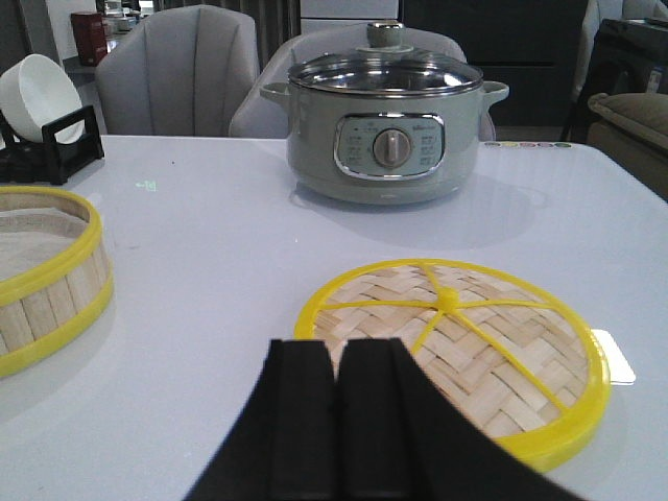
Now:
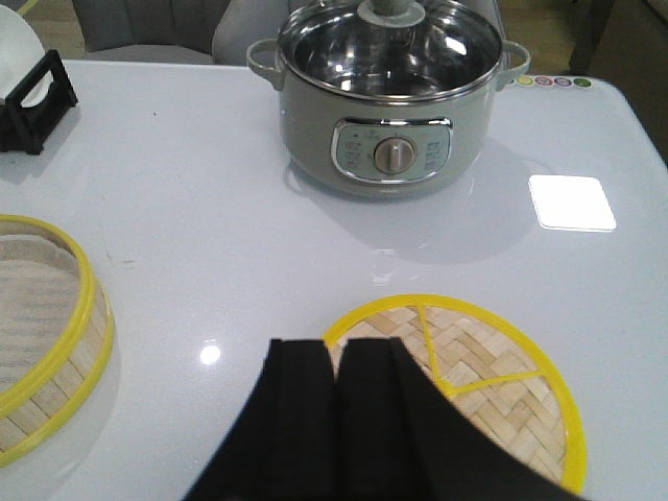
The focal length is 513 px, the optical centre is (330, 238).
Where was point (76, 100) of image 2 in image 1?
[102, 154]
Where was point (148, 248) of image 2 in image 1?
[155, 240]
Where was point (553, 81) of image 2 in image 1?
[536, 145]
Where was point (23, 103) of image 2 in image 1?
[57, 137]
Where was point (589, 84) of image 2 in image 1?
[569, 146]
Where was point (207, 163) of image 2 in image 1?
[217, 190]
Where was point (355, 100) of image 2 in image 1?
[355, 96]
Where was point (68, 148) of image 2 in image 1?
[89, 182]
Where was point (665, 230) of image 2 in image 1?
[662, 229]
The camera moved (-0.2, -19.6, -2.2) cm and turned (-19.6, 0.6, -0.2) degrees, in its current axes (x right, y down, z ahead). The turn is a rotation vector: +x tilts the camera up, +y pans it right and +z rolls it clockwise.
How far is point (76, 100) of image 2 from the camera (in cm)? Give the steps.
In image 1: (102, 154)
Lens distortion: small
Corrected for the turn = (102, 154) rotated by (19.6, -0.6, 0.2) degrees = (66, -47)
Parallax in y = -47 - 100 = -147 px
Pixels from centre = -47 - 238 = -285 px
Depth = (focal length * move down - pixels from centre * move ahead) / parallax = (513 * (-19.6) - (-285) * (-2.2)) / (-147) = (-10054.8 - 627) / (-147) = -10681.8 / (-147) = 72.7 cm
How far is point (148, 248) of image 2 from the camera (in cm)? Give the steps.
In image 1: (155, 240)
Lens distortion: small
Corrected for the turn = (155, 240) rotated by (19.6, -0.6, 0.2) degrees = (138, 57)
Parallax in y = 57 - 248 = -191 px
Pixels from centre = 57 - 238 = -181 px
Depth = (focal length * move down - pixels from centre * move ahead) / parallax = (513 * (-19.6) - (-181) * (-2.2)) / (-191) = (-10054.8 - 398.2) / (-191) = -10453 / (-191) = 54.7 cm
